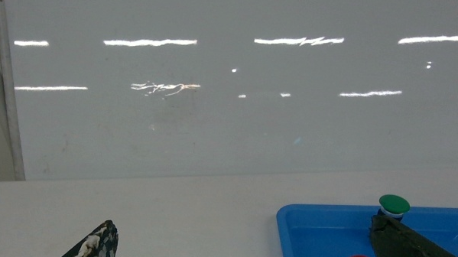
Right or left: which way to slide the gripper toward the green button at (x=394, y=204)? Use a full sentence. Relative to my fingers, the green button at (x=394, y=204) is on my right.
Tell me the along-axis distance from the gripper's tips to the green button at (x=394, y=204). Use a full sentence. In the pointing direction, the distance still to close between the jaws and the green button at (x=394, y=204) is 258 mm.
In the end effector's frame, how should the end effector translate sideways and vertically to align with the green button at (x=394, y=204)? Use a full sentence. Aligning the claw with the green button at (x=394, y=204) in the gripper's frame takes 230 mm right and 194 mm down.
